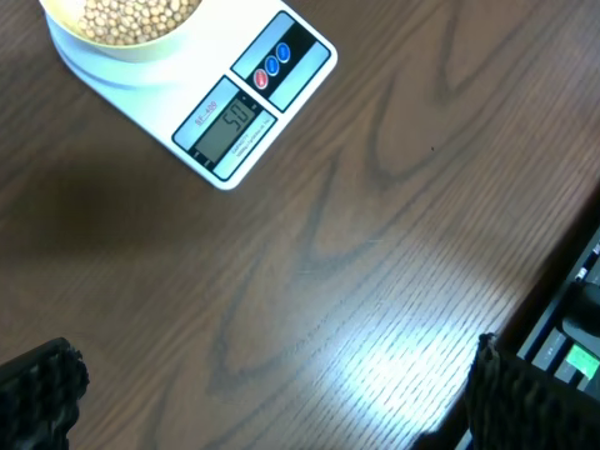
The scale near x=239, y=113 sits 32 centimeters from the camera.
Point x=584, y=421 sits 6 centimeters from the camera.
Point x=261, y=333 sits 32 centimeters from the camera.
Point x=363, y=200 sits 34 centimeters from the camera.
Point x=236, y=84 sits 32 centimeters from the camera.
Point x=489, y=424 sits 9 centimeters from the camera.
